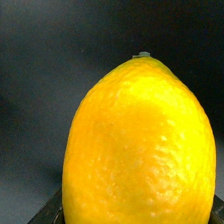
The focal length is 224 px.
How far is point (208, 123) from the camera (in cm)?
7.4
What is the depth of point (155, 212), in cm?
6.1
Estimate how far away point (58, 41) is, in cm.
15.1
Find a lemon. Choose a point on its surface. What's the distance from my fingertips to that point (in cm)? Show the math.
Where the fingertips would meet: at (129, 187), depth: about 10.0 cm
Lemon: at (139, 163), depth: about 6.2 cm
Ahead = object depth - fingertip depth = 6.2 - 10.0 = -3.8 cm
Right of the fingertips: about 0.0 cm
Down from the fingertips: about -1.5 cm
Distance = sqrt(ahead^2 + right^2 + down^2) = sqrt((-3.8)^2 + 0.0^2 + (-1.5)^2) = 4.1 cm
